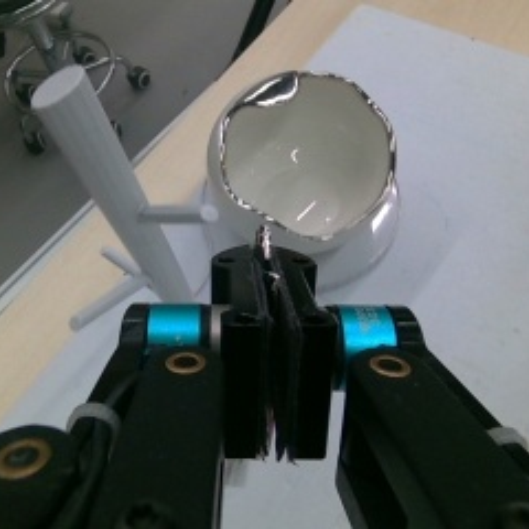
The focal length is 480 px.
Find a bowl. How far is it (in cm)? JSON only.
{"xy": [303, 137], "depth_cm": 38.0}
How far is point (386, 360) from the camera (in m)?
0.07
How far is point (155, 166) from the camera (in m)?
0.48
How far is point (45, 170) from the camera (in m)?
1.35
